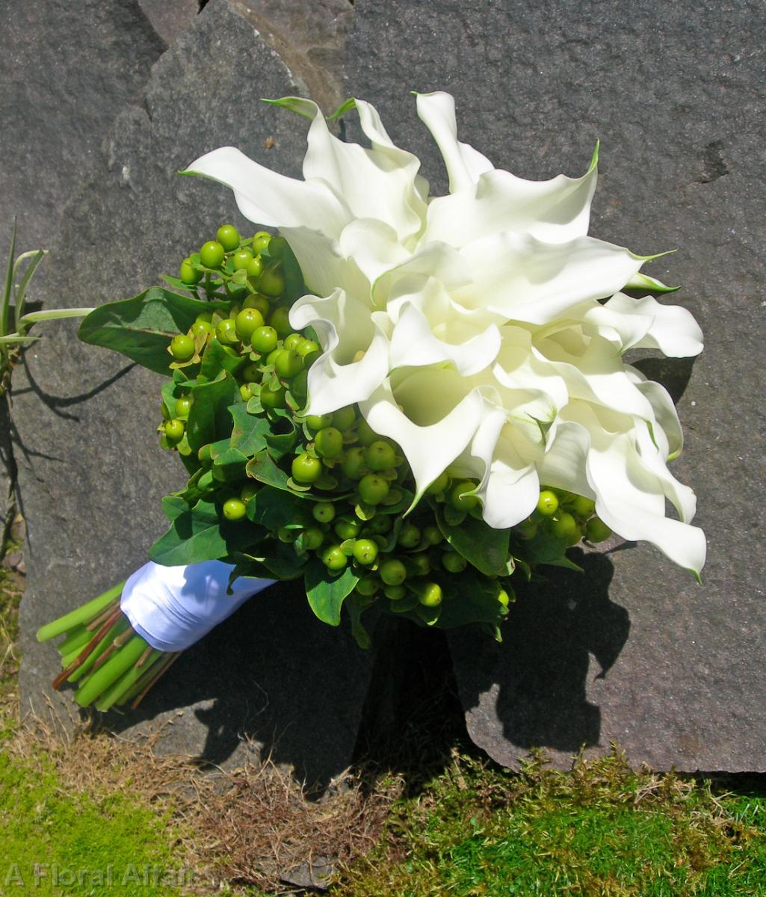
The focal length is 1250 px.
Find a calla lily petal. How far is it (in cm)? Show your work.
Location: (515, 207)
Opposite edges: (429, 218), (592, 198)
Size in pixels = √((592 - 429)² + (218 - 198)²) = 164 px
Physical size ≈ 7.2 cm
Distance from the camera = focal length × physical size / size in pixels = 1250 × 7.2 / 164 = 54.9 cm
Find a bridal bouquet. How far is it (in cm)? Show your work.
Location: (388, 398)
Opposite edges: (39, 636), (649, 259)
Size in pixels = √((649 - 39)² + (636 - 259)²) = 717 px
Physical size ≈ 32.5 cm
Distance from the camera = focal length × physical size / size in pixels = 1250 × 32.5 / 717 = 56.7 cm
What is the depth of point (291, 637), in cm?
82.6
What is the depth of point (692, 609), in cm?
73.6
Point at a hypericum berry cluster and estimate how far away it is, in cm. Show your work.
Location: (328, 450)
Opposite edges: (181, 264), (504, 605)
Size in pixels = √((504 - 181)² + (605 - 264)²) = 470 px
Physical size ≈ 22.2 cm
Distance from the camera = focal length × physical size / size in pixels = 1250 × 22.2 / 470 = 59.0 cm
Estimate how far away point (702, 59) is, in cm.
70.4
